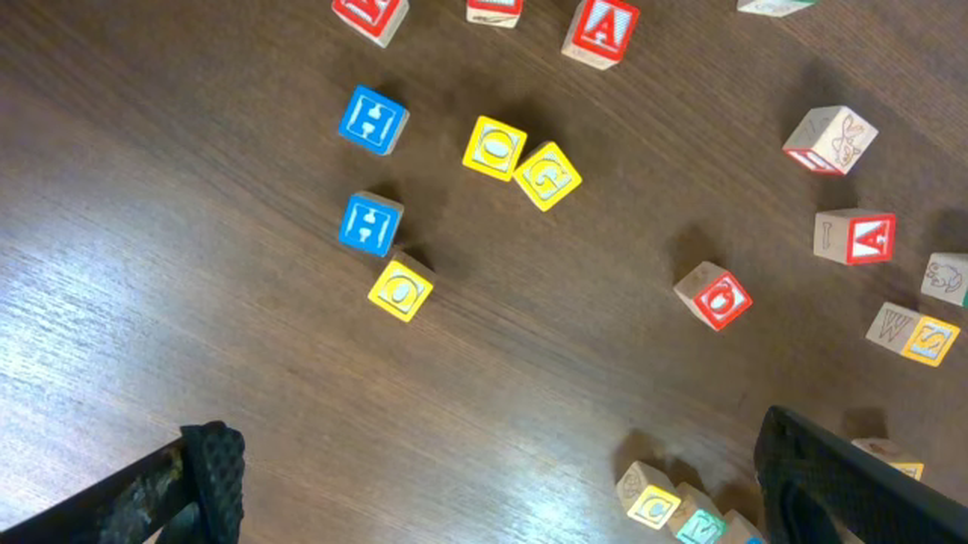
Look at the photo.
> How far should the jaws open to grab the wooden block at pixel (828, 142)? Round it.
4 centimeters
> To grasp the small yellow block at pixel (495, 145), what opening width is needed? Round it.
3 centimeters
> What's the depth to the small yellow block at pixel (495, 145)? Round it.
29 centimeters
